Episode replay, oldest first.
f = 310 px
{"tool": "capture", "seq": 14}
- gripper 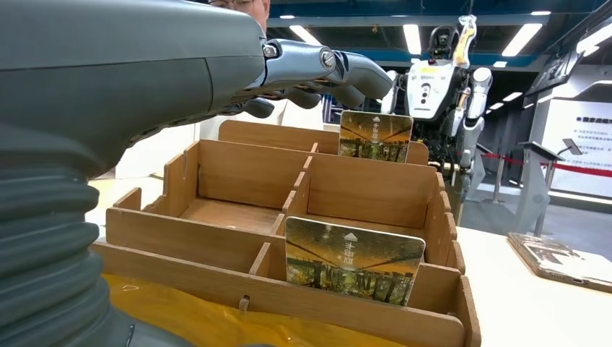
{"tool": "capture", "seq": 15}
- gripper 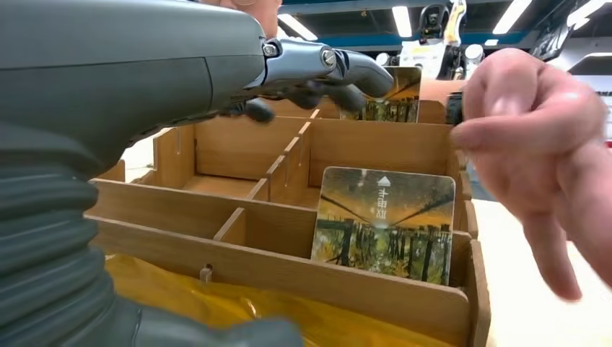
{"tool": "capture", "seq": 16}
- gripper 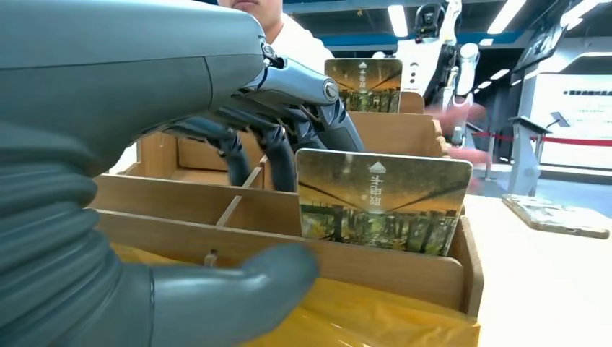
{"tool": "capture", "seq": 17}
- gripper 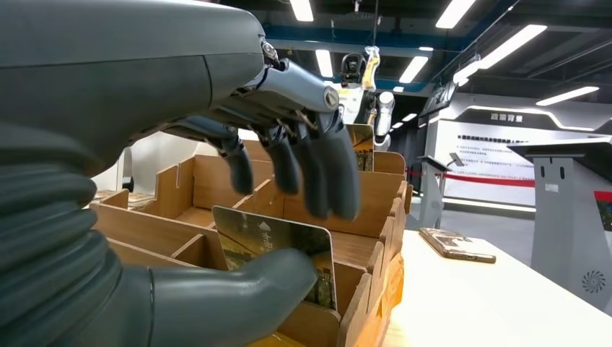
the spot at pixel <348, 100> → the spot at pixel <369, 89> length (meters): 0.18
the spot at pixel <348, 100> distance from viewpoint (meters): 2.37
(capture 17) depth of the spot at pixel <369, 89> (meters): 2.36
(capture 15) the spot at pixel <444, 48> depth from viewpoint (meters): 2.09
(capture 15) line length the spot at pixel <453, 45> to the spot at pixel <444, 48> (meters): 0.08
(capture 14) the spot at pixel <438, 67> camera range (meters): 2.14
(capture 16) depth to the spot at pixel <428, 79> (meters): 2.14
